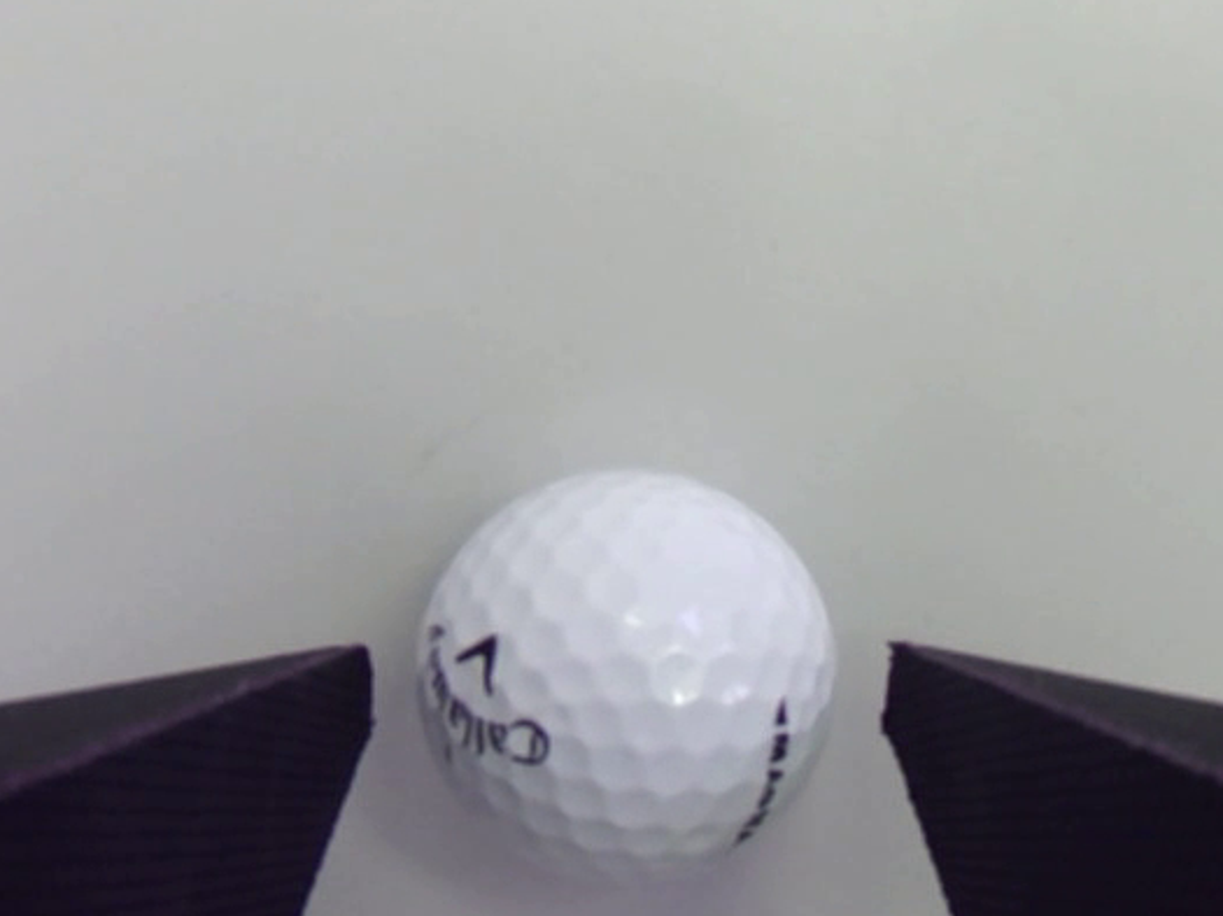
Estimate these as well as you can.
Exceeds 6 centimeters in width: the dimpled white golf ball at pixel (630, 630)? no
